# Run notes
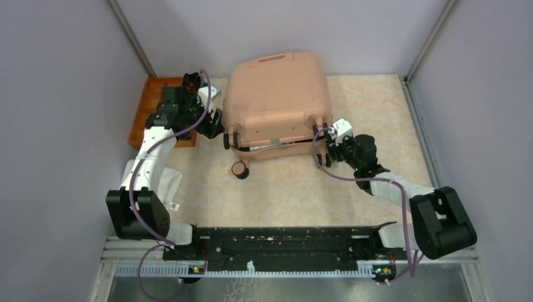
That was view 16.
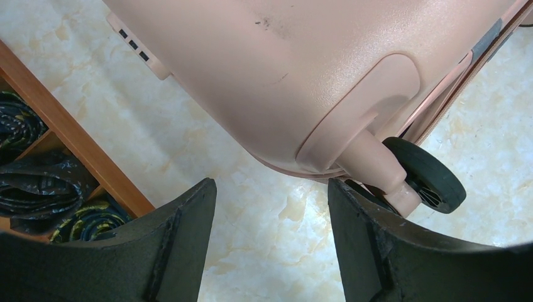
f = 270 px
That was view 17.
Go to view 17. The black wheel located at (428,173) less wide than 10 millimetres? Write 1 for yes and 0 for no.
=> 0
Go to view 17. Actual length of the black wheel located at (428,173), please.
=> 49 millimetres.
